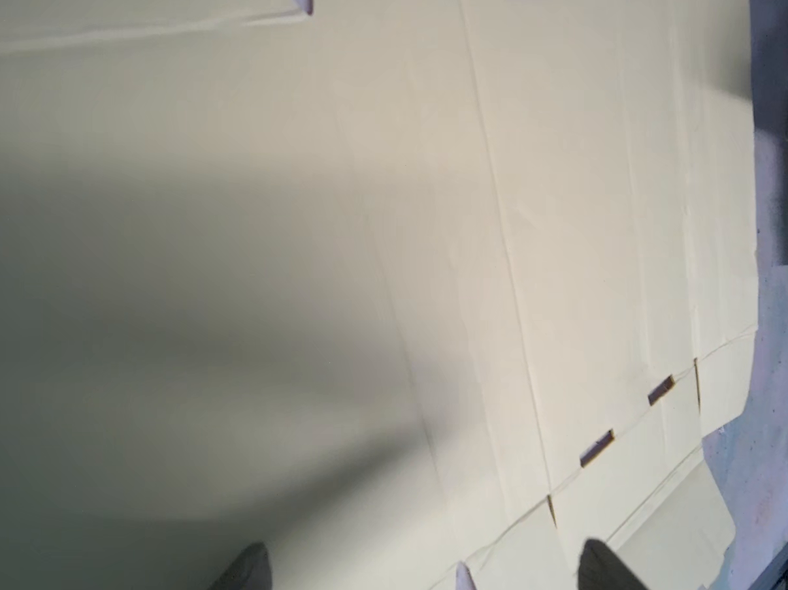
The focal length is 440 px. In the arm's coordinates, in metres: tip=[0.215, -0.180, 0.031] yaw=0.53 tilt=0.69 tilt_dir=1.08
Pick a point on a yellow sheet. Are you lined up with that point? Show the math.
Yellow sheet: pixel (557, 186)
Spot straight below the gripper: (363, 510)
Gap right in the image ≈ 0.069 m
Gap up in the image ≈ 0.080 m
Image right, in the arm's axes = (cos(yaw), sin(yaw)) = (cos(0.53), sin(0.53)) = (0.863, 0.506)
Image up, in the arm's axes = (-sin(yaw), cos(yaw)) = (-0.506, 0.863)
Move = gap right × image right + gap up × image up = 0.069 × (0.863, 0.506) + 0.080 × (-0.506, 0.863) = (0.019, 0.104) m
Target = tip + move = (0.215, -0.180) + (0.019, 0.104) = (0.234, -0.076) m
Length of the move = √(0.019² + 0.104²) = 0.106 m
Lined up (within 0.02 m)? 0.106 ≥ 0.02, so no
